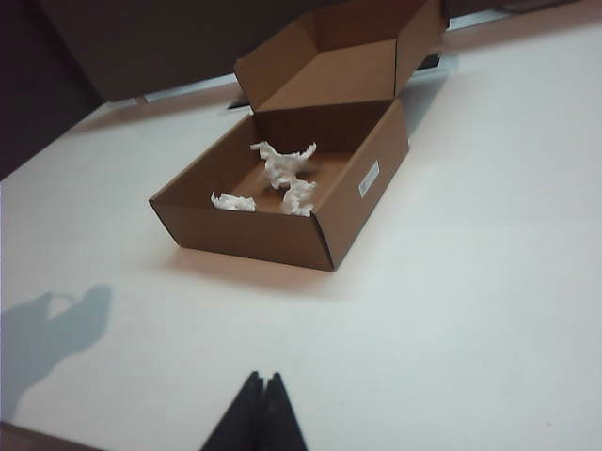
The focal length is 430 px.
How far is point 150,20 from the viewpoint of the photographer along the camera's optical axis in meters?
0.84

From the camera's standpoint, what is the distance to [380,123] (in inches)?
15.81

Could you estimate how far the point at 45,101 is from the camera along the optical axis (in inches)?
42.15

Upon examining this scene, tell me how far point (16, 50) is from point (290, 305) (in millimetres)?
1055

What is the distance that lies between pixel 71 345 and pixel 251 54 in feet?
1.28

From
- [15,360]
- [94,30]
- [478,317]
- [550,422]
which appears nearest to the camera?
[550,422]

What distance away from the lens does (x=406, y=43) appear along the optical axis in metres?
0.43

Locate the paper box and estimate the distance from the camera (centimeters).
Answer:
[245, 231], 38.2 centimeters

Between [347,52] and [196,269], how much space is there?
1.231 feet

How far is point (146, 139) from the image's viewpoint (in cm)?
79.4

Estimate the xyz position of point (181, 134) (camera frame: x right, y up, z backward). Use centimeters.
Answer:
(-21.9, 15.6, -74.8)

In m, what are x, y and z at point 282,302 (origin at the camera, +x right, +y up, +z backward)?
(-0.019, -0.064, -0.350)

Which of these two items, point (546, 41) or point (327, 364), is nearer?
point (327, 364)

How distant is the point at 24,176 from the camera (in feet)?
2.86

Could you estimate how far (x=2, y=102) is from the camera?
38.68 inches

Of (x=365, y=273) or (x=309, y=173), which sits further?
(x=309, y=173)

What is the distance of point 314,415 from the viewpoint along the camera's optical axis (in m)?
0.26

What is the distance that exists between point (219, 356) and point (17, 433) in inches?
7.20
